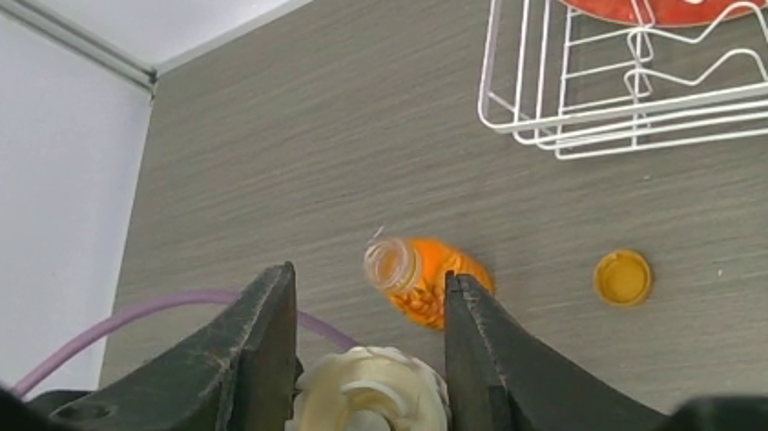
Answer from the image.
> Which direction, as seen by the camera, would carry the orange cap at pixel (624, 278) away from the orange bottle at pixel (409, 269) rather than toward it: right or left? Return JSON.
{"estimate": "right"}
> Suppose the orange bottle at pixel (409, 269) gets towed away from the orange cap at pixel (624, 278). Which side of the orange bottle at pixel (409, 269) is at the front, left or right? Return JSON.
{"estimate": "left"}
